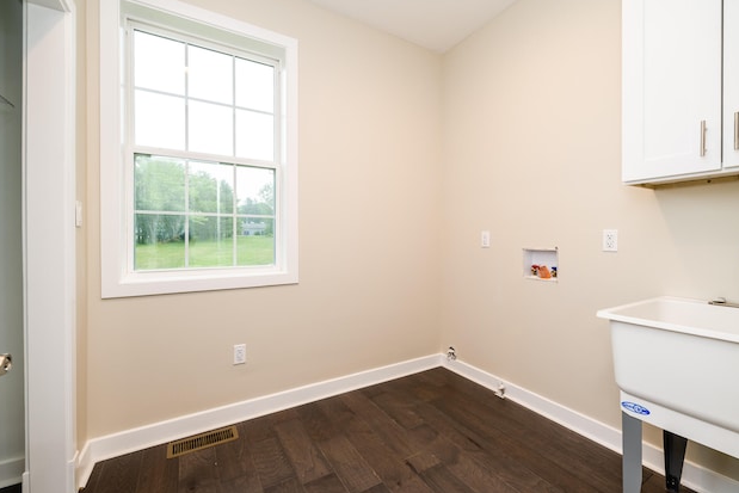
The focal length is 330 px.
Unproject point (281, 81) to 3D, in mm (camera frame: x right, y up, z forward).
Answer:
(-604, 1127, 2241)

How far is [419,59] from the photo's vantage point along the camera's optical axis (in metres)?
2.75

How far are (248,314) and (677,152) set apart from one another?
228 cm

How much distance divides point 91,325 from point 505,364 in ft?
8.30

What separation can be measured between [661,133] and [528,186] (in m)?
0.85

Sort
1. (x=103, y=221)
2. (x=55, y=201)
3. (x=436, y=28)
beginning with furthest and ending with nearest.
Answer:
(x=436, y=28)
(x=103, y=221)
(x=55, y=201)

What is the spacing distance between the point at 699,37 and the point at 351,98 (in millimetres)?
1831

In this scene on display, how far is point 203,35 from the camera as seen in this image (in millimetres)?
1997

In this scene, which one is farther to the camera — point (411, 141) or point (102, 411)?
point (411, 141)

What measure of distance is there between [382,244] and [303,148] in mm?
920

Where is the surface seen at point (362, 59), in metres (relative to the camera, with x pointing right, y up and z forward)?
(-0.05, 1.40, 2.46)

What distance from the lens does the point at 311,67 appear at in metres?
2.24

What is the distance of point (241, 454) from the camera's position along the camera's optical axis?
1727 mm

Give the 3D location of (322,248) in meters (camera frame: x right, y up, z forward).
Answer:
(-0.33, -0.02, 2.33)

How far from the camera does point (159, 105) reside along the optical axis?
1.93 metres

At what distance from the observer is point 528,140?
2.18 meters

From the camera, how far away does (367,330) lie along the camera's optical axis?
253cm

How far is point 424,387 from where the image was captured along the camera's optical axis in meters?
2.49

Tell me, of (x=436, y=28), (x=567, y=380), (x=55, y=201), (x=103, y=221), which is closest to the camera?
(x=55, y=201)

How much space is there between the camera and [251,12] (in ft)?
6.67

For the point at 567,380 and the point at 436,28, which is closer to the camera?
the point at 567,380

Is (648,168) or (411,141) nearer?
(648,168)

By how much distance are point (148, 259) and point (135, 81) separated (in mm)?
1016
